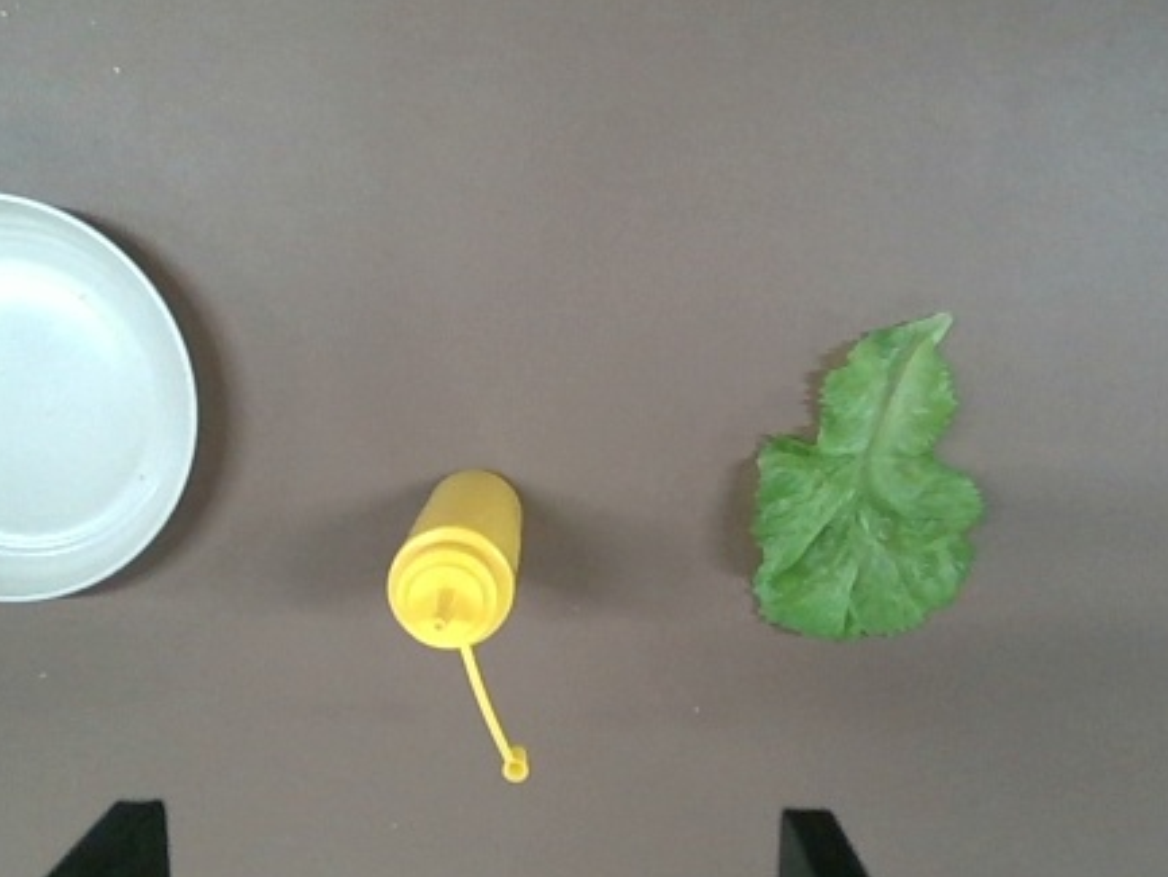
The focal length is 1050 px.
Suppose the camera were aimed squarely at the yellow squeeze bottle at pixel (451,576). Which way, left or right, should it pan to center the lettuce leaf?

right

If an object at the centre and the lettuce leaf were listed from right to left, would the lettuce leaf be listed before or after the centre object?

before

